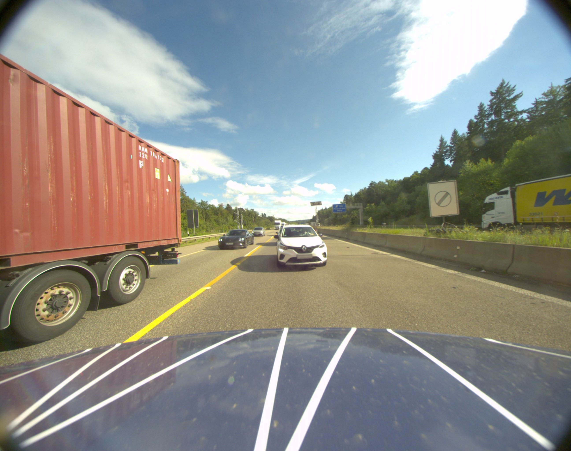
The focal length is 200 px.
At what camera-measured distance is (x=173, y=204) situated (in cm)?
600

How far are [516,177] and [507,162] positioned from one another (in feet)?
7.59

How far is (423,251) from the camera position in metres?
9.11

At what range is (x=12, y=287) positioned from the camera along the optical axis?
8.29 ft

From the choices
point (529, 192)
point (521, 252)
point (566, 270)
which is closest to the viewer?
point (566, 270)

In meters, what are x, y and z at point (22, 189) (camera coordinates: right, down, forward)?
(-3.37, -0.49, 2.56)

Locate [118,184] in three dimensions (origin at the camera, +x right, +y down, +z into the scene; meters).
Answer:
(-3.42, -0.89, 4.08)

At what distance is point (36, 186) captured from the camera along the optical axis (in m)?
2.73

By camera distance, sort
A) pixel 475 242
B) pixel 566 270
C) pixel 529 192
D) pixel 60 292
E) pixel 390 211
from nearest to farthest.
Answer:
1. pixel 60 292
2. pixel 566 270
3. pixel 475 242
4. pixel 529 192
5. pixel 390 211

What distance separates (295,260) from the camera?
265 inches

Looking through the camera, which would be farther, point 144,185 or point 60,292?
point 144,185

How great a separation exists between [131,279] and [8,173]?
266cm

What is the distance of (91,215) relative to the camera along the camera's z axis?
3483 mm

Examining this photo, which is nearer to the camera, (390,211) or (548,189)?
(548,189)

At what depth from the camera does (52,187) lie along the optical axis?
2.91m

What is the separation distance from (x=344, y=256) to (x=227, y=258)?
6.20 meters

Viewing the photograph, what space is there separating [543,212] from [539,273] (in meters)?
14.4

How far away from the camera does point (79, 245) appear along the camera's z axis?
3.27 m

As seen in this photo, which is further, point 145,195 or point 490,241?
point 490,241

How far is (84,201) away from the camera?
3342mm

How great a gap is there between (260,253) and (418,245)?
8456mm

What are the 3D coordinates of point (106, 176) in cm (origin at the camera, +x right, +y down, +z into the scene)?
(-340, -97, 378)

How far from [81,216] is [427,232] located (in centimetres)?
1173
